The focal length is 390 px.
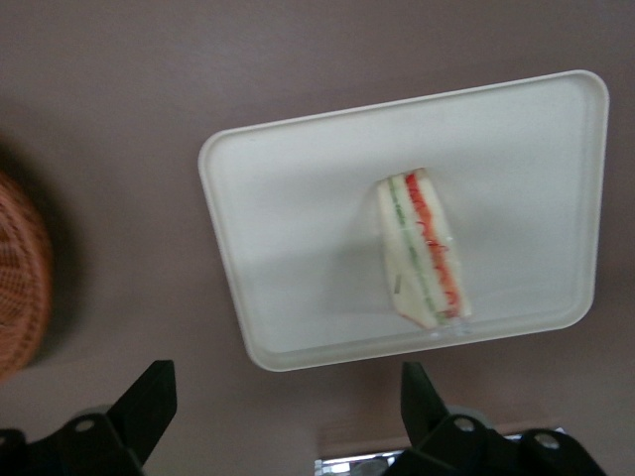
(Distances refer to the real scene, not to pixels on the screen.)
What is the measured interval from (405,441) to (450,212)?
0.984ft

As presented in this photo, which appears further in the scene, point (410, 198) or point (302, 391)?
point (302, 391)

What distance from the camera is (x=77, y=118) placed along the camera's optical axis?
0.351 m

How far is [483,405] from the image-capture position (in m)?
0.467

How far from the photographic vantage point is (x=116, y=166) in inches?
14.41

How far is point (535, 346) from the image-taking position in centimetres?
44.0

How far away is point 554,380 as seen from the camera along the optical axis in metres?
0.456

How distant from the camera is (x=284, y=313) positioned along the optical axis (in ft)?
1.382

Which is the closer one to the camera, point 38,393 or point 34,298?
point 34,298

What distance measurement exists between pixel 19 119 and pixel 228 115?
191 mm

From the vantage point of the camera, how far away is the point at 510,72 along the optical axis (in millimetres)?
343

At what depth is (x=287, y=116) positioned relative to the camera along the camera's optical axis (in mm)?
354

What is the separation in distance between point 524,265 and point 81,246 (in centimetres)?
46.1

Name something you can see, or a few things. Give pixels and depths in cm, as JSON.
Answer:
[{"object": "tray", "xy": [288, 228], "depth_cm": 38.9}]

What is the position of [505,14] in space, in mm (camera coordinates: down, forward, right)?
(-197, 328, 159)

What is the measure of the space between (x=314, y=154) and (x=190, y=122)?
0.388 ft

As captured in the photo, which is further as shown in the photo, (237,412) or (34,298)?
(237,412)

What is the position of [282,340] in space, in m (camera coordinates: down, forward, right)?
(0.110, 0.432, -0.043)
